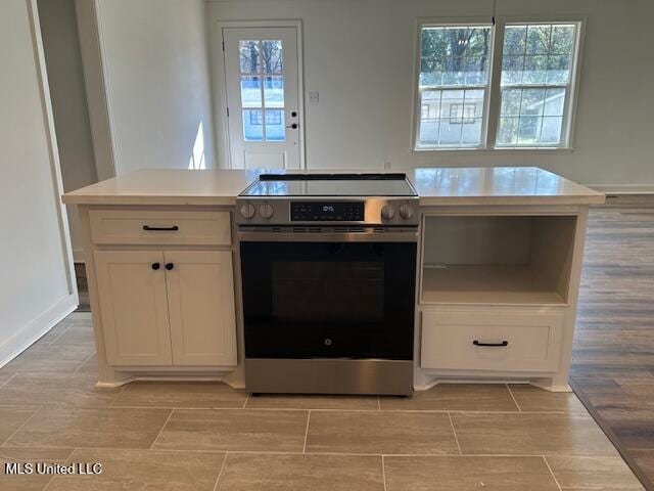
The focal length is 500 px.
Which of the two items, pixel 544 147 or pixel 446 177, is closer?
pixel 446 177

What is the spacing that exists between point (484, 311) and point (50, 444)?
1.74 metres

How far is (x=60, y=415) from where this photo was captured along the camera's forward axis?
1996 millimetres

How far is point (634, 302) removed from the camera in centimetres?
313

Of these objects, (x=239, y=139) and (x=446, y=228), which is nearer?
(x=446, y=228)

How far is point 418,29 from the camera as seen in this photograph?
602 cm

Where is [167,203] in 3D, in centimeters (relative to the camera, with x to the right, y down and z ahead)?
(-62, -17, 195)

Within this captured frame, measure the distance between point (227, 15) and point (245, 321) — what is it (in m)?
5.11

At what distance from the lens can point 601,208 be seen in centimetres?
580

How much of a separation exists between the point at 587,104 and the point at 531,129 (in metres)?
0.69

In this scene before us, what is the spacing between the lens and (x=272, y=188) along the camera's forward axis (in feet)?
6.69

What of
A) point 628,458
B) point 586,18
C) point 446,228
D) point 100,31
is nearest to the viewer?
point 628,458

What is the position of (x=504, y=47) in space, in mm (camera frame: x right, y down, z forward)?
(2170, -2420, 6105)

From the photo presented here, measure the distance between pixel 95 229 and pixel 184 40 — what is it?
12.4ft

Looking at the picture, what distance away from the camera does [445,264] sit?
2455 millimetres

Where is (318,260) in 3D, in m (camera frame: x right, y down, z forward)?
(-0.03, 0.06, 1.94)

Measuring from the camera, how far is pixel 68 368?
236 cm

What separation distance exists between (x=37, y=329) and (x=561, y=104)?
620 centimetres

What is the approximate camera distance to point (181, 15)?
200 inches

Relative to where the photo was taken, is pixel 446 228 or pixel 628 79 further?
pixel 628 79

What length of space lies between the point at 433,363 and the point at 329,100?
475cm

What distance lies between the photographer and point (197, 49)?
5.64 m

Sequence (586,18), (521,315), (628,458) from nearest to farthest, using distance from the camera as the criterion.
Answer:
1. (628,458)
2. (521,315)
3. (586,18)
